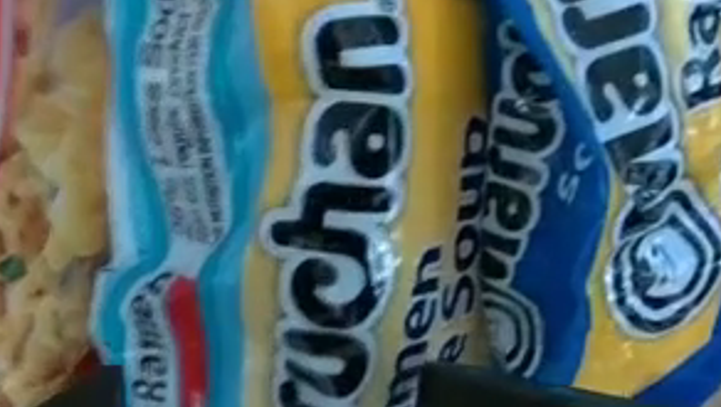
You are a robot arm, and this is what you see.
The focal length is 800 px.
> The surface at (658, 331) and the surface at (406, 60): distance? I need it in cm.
about 5.9 cm
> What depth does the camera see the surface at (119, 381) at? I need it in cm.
about 9.1 cm
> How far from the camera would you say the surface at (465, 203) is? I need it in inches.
about 4.6 in
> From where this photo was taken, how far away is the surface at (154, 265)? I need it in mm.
about 109 mm
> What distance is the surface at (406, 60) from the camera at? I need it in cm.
about 10.5 cm
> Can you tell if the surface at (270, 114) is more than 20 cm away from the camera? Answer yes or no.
no
